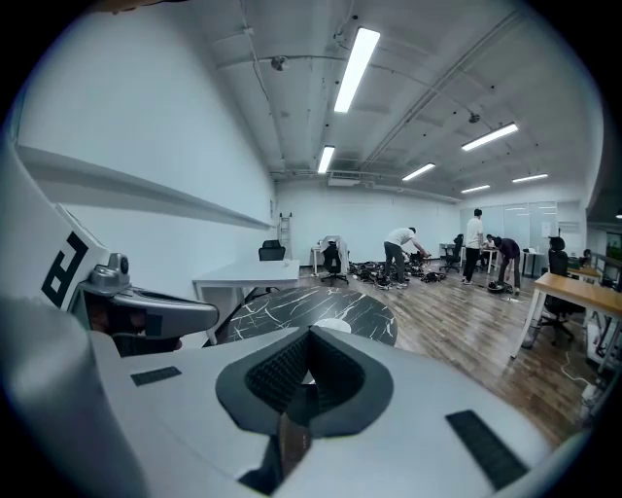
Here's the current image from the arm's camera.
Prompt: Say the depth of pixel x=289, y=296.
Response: 92 cm

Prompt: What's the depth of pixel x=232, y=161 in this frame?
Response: 164 cm

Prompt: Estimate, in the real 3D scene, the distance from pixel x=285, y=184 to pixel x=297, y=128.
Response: 230 cm

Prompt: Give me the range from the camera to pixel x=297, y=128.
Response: 241 cm

